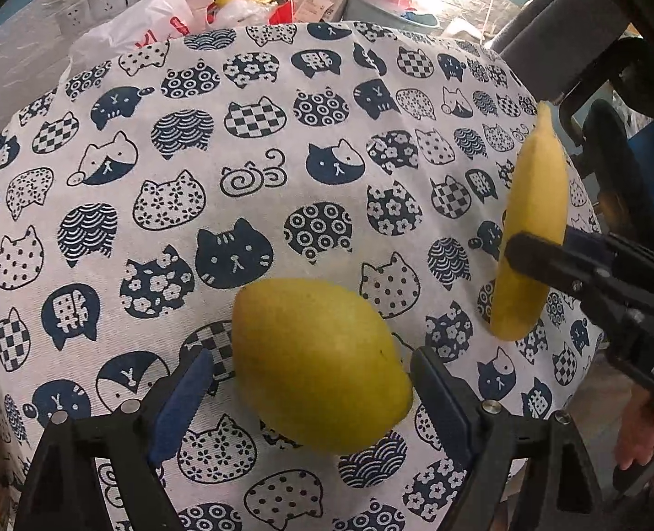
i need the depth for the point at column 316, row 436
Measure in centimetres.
The point at column 316, row 436 lies at roughly 8.9 centimetres from the camera.
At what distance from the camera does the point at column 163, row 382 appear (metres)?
The point at column 163, row 382 is at a depth of 0.077 metres.
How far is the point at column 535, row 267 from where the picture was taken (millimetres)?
The z-distance from the camera to the point at column 535, row 267 is 98 millimetres.
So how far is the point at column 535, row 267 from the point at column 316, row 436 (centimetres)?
The distance from the point at column 535, row 267 to the point at column 316, row 436 is 11.4 centimetres.
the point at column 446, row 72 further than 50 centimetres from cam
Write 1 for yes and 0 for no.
0
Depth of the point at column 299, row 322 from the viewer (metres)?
From the lens, the point at column 299, row 322 is about 0.093 metres away.
